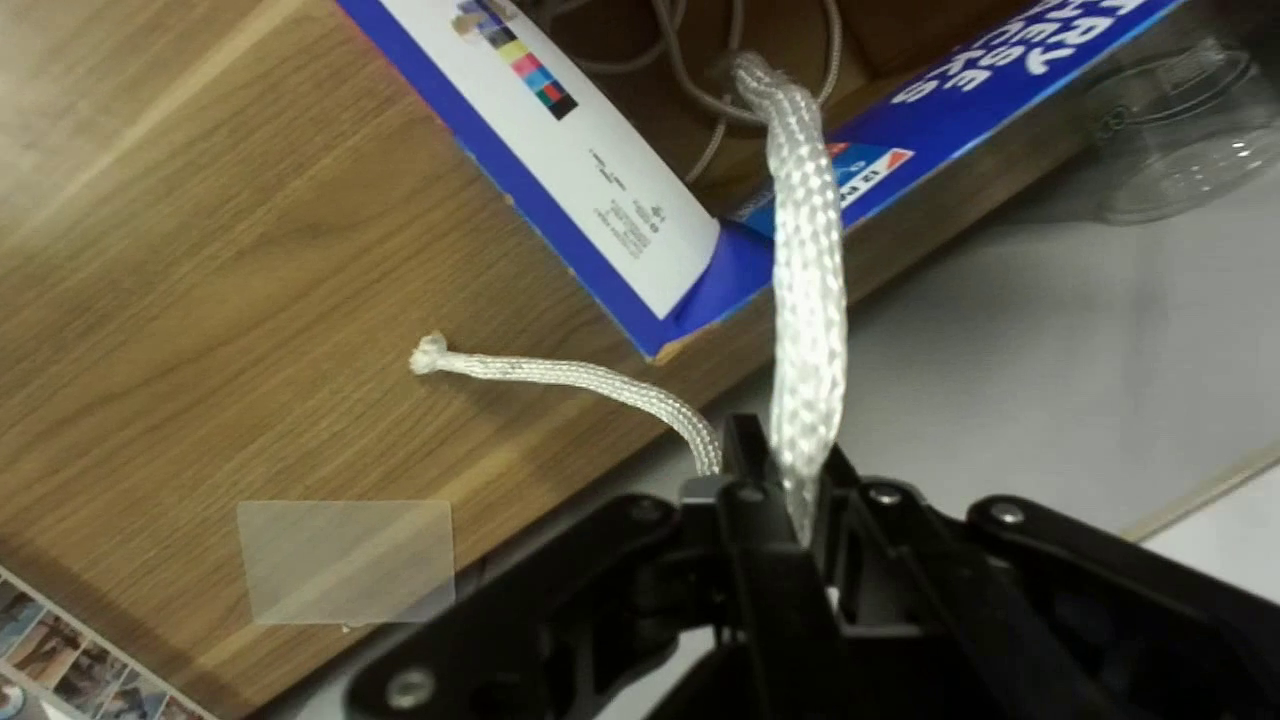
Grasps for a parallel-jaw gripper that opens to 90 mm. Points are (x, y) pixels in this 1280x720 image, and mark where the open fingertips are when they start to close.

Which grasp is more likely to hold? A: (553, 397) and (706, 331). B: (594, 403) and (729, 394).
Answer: B

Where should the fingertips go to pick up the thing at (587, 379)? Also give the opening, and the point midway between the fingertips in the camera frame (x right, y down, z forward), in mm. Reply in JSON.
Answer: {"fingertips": [[507, 431], [725, 371]], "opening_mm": 87, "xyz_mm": [-11, 15, 282]}

